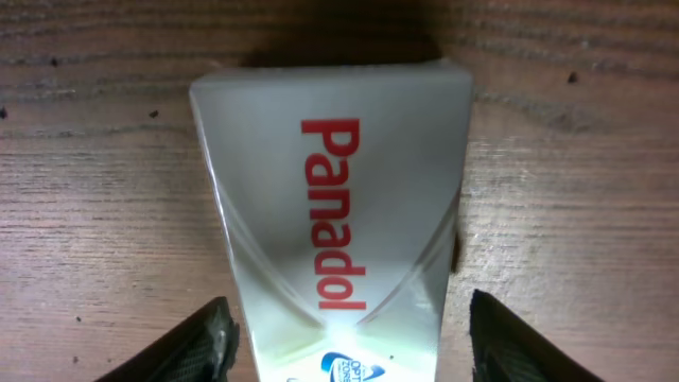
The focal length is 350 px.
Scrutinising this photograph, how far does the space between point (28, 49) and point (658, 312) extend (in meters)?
0.194

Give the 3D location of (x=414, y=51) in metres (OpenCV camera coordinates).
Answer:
(0.018, -0.032, 0.079)

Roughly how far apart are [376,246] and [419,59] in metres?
0.044

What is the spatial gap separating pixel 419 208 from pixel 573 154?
0.155 feet

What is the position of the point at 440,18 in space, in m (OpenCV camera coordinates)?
(0.023, -0.038, 0.076)

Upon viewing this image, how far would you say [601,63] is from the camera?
77 mm

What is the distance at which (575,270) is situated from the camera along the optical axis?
0.103 meters

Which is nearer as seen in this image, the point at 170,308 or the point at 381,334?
the point at 381,334

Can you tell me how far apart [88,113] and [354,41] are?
0.239 ft

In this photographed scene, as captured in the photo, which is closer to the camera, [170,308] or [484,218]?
[484,218]

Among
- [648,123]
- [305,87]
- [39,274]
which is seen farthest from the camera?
[39,274]

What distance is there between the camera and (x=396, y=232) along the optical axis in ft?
0.245

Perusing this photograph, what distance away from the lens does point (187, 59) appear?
83mm

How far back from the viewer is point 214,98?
63mm

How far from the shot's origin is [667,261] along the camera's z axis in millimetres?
99

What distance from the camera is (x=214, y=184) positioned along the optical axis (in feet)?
0.235

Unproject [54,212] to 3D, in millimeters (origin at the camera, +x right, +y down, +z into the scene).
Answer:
(-89, 7, 107)

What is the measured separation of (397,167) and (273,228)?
0.098 ft

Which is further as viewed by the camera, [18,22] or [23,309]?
[23,309]

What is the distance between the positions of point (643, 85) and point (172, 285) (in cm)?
14.4

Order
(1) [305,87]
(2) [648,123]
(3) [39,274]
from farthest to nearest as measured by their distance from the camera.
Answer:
(3) [39,274] → (2) [648,123] → (1) [305,87]

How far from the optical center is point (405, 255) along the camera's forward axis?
7.7 cm

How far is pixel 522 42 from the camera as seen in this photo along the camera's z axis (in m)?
0.076
